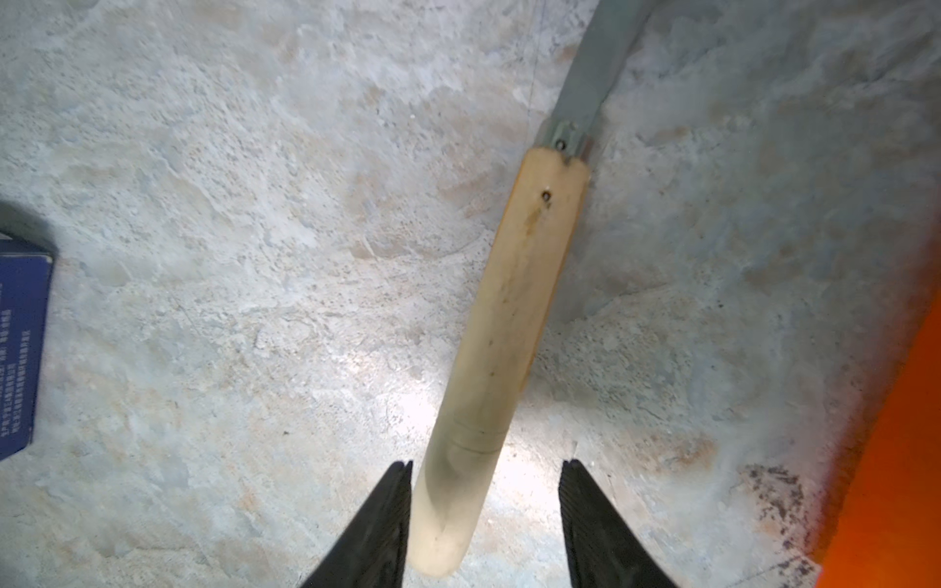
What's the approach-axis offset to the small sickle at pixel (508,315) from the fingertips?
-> 19 millimeters
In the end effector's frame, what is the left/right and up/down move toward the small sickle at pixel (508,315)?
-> right: 8 millimeters; up: 40 millimeters
